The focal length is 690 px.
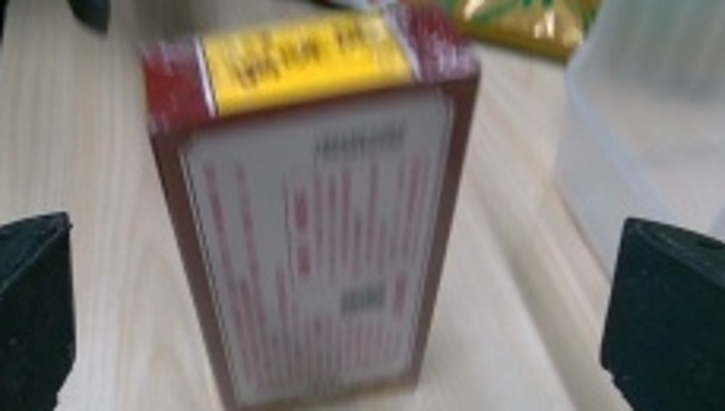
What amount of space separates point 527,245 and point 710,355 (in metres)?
0.170

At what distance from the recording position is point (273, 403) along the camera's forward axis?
19.5 cm

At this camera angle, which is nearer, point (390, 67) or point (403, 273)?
point (390, 67)

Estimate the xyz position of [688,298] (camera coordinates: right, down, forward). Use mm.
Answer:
(38, 11, 86)

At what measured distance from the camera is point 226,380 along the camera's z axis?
18.0cm

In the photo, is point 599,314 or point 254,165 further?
point 599,314

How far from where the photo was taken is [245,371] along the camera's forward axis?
178 mm

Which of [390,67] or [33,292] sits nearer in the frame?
[33,292]

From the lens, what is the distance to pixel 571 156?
246mm

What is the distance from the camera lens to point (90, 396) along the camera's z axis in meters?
0.206

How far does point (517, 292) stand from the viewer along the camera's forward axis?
239 mm

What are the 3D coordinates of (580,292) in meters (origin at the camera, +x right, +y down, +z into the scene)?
(0.071, 0.029, 0.240)

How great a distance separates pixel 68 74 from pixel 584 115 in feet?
0.747

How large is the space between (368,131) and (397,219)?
0.028 m

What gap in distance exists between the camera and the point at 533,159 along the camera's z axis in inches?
11.06

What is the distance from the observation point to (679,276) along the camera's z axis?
8.7cm

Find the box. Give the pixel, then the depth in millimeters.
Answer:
[315, 216], 139 millimeters

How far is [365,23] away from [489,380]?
129 mm
